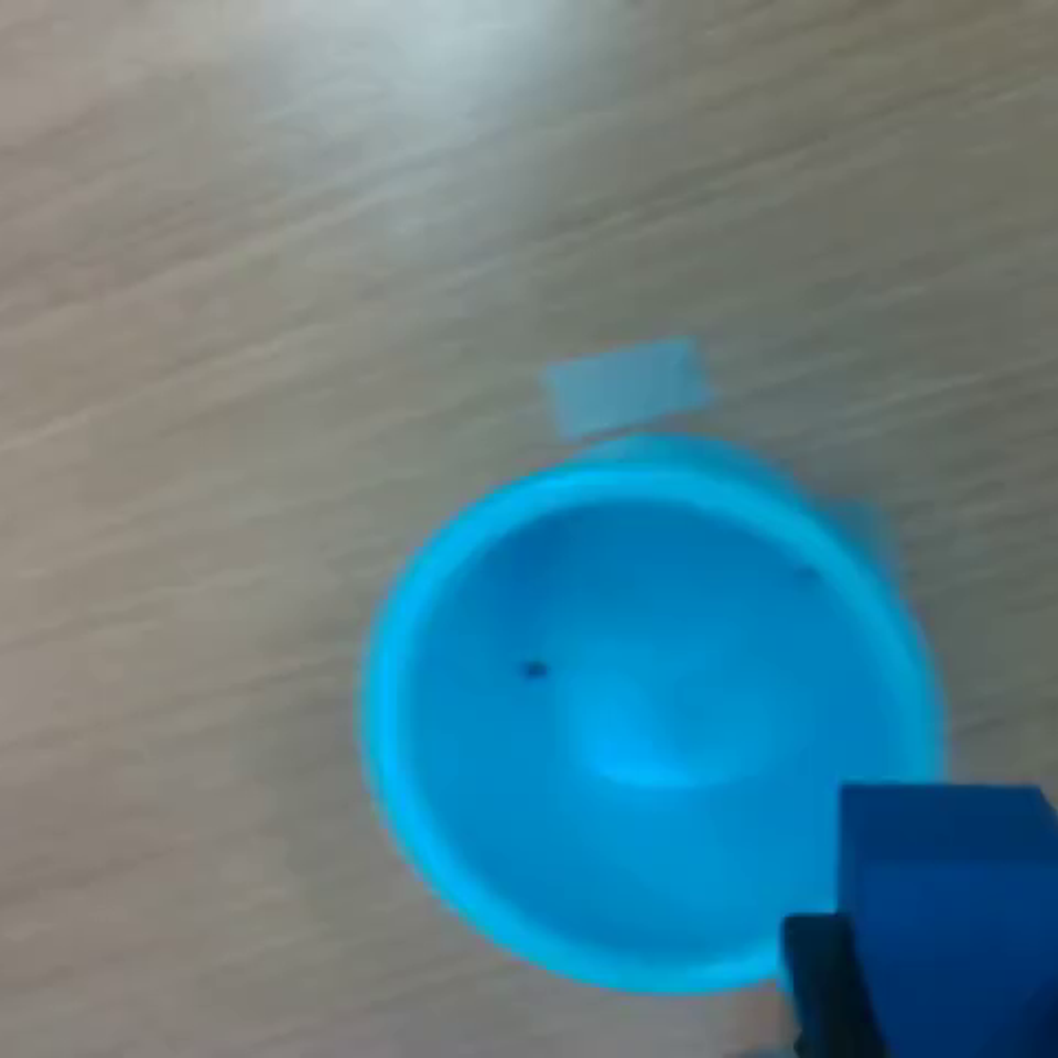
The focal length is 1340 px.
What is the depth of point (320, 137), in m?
0.28
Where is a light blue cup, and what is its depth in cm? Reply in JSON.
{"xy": [635, 666], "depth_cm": 30.4}
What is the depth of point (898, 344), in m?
0.29
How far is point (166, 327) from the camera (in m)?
0.30
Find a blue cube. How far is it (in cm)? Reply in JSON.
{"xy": [959, 876], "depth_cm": 13.9}
